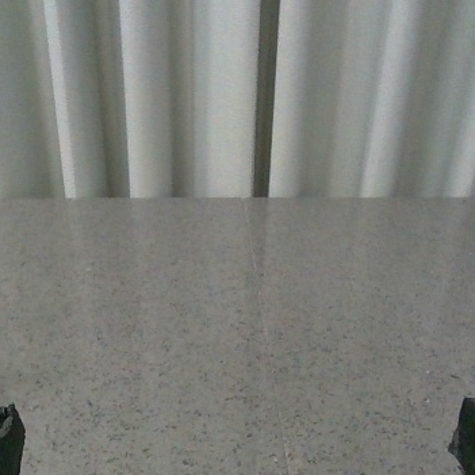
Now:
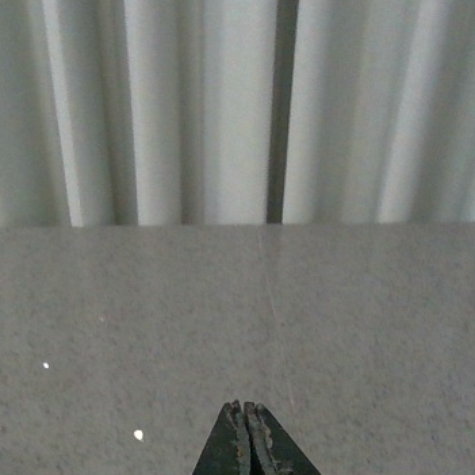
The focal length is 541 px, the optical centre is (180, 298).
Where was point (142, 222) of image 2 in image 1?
[134, 195]
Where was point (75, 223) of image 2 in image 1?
[68, 196]
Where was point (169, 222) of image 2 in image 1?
[160, 195]
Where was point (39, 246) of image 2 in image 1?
[33, 213]
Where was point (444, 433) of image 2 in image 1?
[410, 359]
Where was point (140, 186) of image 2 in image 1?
[131, 159]
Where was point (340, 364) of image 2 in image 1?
[314, 305]
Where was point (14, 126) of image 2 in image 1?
[11, 100]
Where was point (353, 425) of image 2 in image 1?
[323, 352]
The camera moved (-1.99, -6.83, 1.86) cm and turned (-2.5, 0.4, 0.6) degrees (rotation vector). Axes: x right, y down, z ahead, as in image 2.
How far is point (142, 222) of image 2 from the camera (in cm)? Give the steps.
Match in image 1: (134, 195)
Lens distortion: small
Without the rotation = (134, 195) rotated by (2.5, -0.4, -0.6) degrees = (129, 171)
Shift in y = 171 - 222 = -51 px
Pixels from centre = 171 - 298 = -127 px
Depth = (focal length * move down - pixels from centre * move ahead) / shift = (541 * (-6.83) - (-127) * 1.86) / (-51) = (-3695.03 - (-236.22)) / (-51) = -3458.81 / (-51) = 67.8 cm
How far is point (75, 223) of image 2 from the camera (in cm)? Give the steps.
Match in image 1: (68, 196)
Lens distortion: small
Without the rotation = (68, 196) rotated by (2.5, -0.4, -0.6) degrees = (62, 172)
Shift in y = 172 - 223 = -51 px
Pixels from centre = 172 - 298 = -126 px
Depth = (focal length * move down - pixels from centre * move ahead) / shift = (541 * (-6.83) - (-126) * 1.86) / (-51) = (-3695.03 - (-234.36)) / (-51) = -3460.67 / (-51) = 67.9 cm
